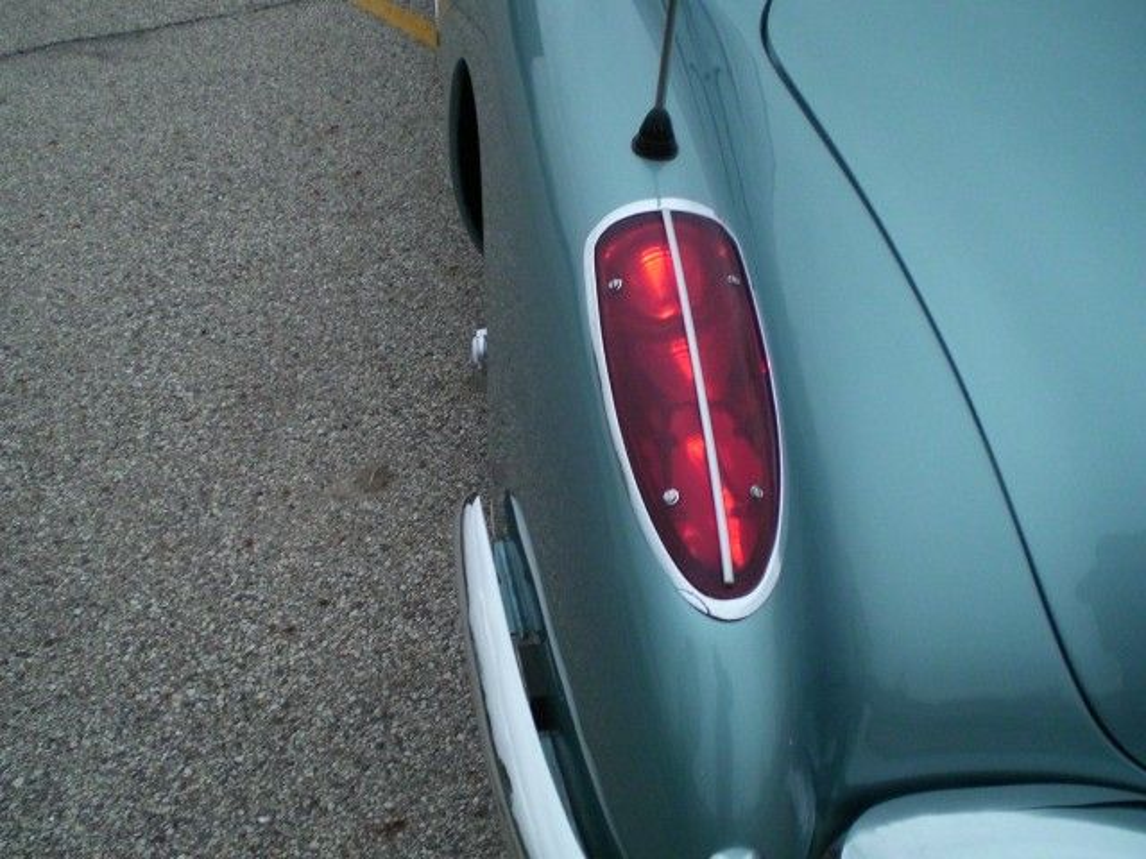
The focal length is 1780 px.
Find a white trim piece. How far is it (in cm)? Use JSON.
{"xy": [618, 441], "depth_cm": 109.9}
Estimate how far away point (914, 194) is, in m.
1.17
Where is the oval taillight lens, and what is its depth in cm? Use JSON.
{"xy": [692, 394], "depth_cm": 110.5}
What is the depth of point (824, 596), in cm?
107.2
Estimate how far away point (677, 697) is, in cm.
104.8
